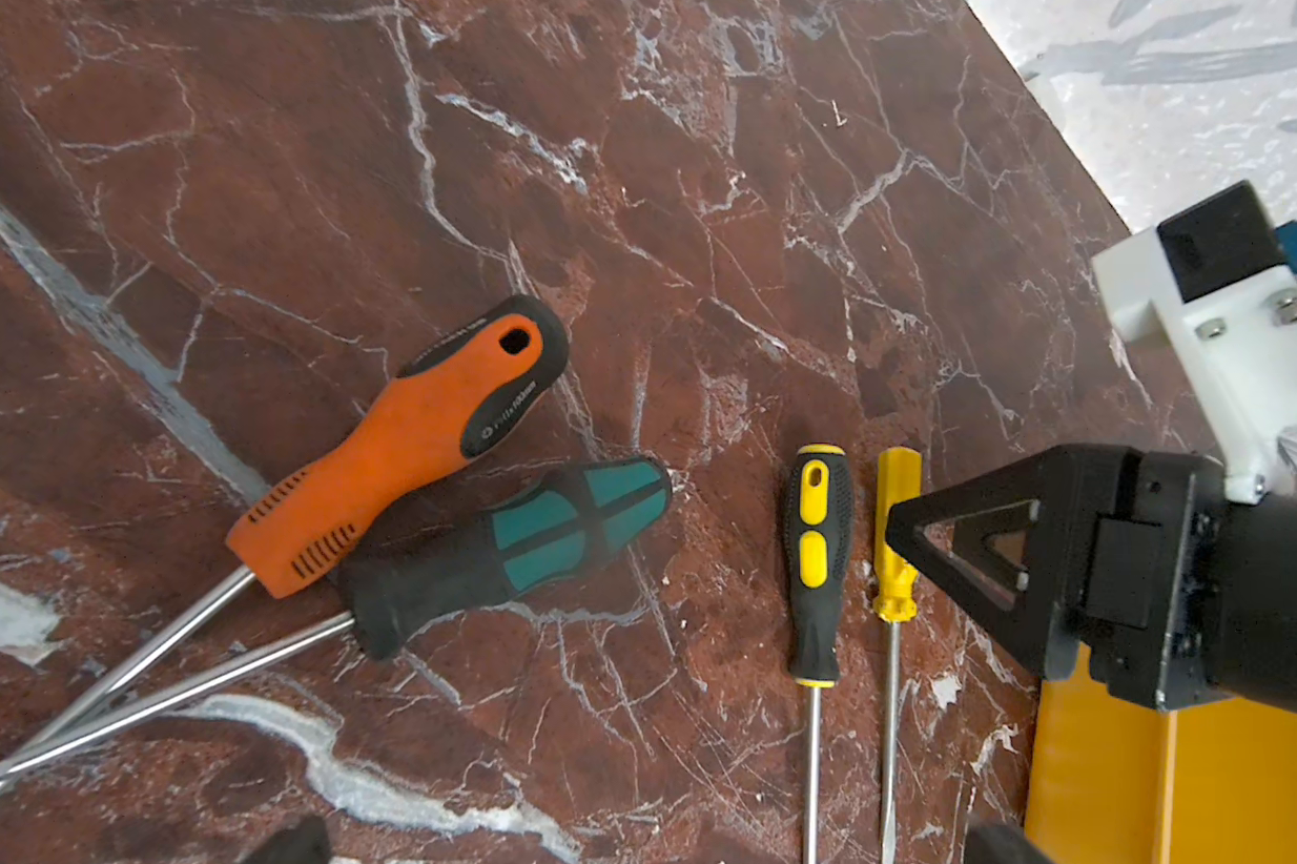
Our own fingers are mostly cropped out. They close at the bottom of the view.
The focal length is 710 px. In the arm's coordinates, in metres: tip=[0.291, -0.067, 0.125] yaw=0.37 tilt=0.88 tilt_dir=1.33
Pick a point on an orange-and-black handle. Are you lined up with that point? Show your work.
Orange-and-black handle: pixel (457, 397)
Where the gripper would land if lowered straight down: (393, 748)
Offset right in the image ≈ 0.001 m
Offset up in the image ≈ 0.083 m
Image right, in the arm's axes = (cos(yaw), sin(yaw)) = (cos(0.37), sin(0.37)) = (0.932, 0.362)
Image up, in the arm's axes = (-sin(yaw), cos(yaw)) = (-0.362, 0.932)
Move = offset right × image right + offset up × image up = 0.001 × (0.932, 0.362) + 0.083 × (-0.362, 0.932) = (-0.029, 0.078) m
New position = tip + move = (0.291, -0.067) + (-0.029, 0.078) = (0.262, 0.011) m
Length of the move = √((-0.029)² + 0.078²) = 0.083 m
Lined up (within 0.02 m)? 0.083 ≥ 0.02, so no
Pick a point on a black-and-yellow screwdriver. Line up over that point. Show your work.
Black-and-yellow screwdriver: pixel (822, 485)
Where the gripper would land if lowered straight down: (393, 748)
Offset right in the image ≈ 0.143 m
Offset up in the image ≈ 0.078 m
Image right, in the arm's axes = (cos(yaw), sin(yaw)) = (cos(0.37), sin(0.37)) = (0.932, 0.362)
Image up, in the arm's axes = (-sin(yaw), cos(yaw)) = (-0.362, 0.932)
Move = offset right × image right + offset up × image up = 0.143 × (0.932, 0.362) + 0.078 × (-0.362, 0.932) = (0.105, 0.124) m
New position = tip + move = (0.291, -0.067) + (0.105, 0.124) = (0.396, 0.057) m
Length of the move = √(0.105² + 0.124²) = 0.162 m
Lined up before moving (within 0.02 m)? 0.162 ≥ 0.02, so no
